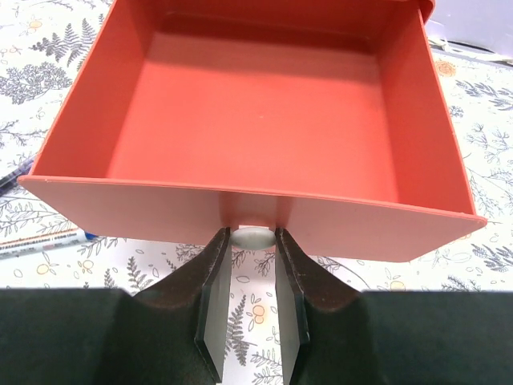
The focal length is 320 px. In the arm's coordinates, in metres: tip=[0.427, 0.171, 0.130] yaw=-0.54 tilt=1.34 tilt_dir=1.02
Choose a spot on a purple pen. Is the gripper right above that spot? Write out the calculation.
Purple pen: at (10, 180)
Spot straight below the gripper: (253, 236)
Gap right in the picture ≈ -0.203 m
Gap up in the picture ≈ 0.079 m
Picture right, in the arm's axes = (cos(yaw), sin(yaw)) = (cos(-0.54), sin(-0.54)) = (0.858, -0.514)
Picture up, in the arm's axes = (-sin(yaw), cos(yaw)) = (0.514, 0.858)
Move = gap right × picture right + gap up × picture up = -0.203 × (0.858, -0.514) + 0.079 × (0.514, 0.858) = (-0.134, 0.172) m
New position = tip + move = (0.427, 0.171) + (-0.134, 0.172) = (0.293, 0.343) m
Length of the move = √((-0.134)² + 0.172²) = 0.218 m
Lined up (within 0.02 m)? 0.218 ≥ 0.02, so no
